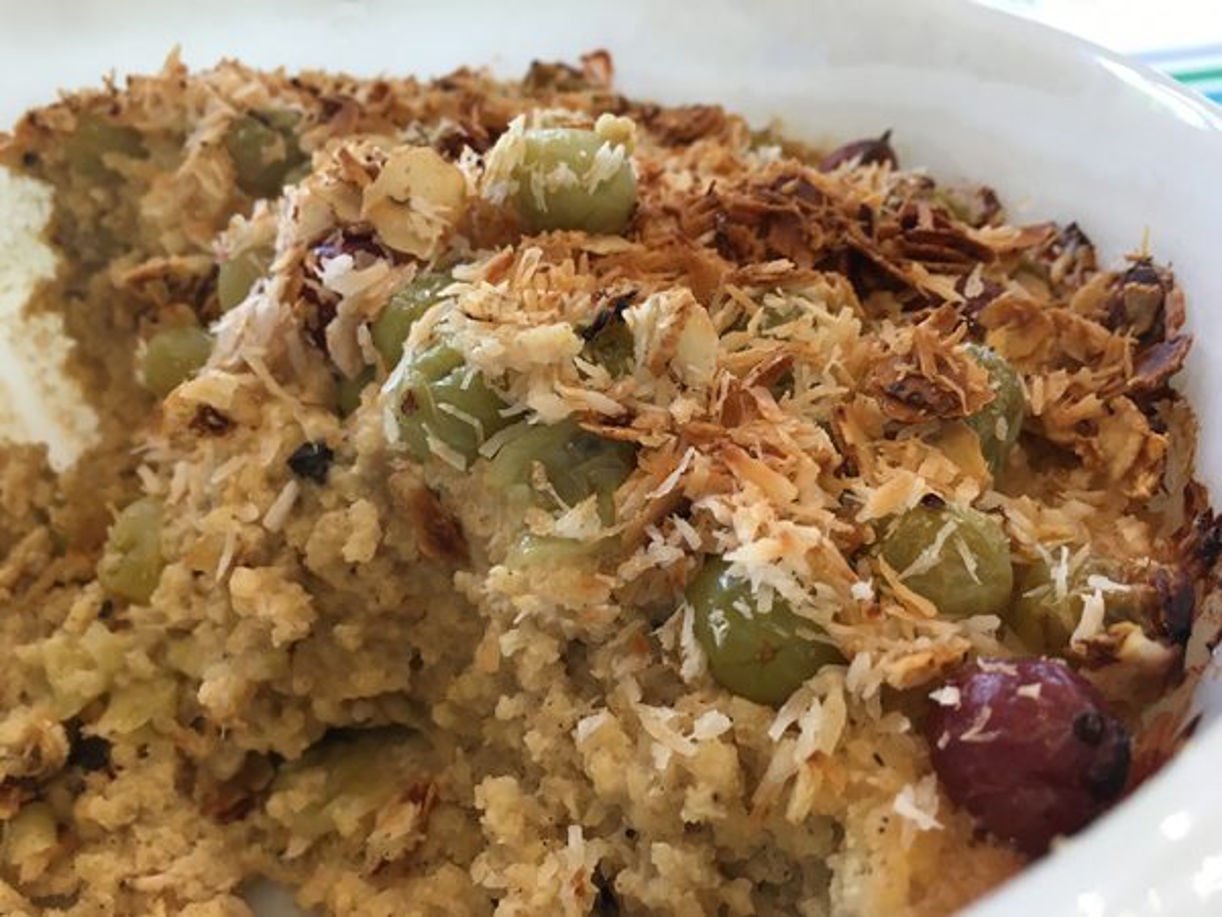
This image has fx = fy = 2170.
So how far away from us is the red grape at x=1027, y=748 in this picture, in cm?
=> It's 21.0 centimetres away.
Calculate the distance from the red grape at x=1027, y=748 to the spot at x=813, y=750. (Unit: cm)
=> Around 2.1 centimetres, point to point.
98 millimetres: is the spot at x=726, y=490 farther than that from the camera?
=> Yep
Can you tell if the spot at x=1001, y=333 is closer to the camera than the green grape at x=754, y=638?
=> Nope
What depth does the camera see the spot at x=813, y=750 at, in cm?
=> The spot at x=813, y=750 sits about 21.7 centimetres away.
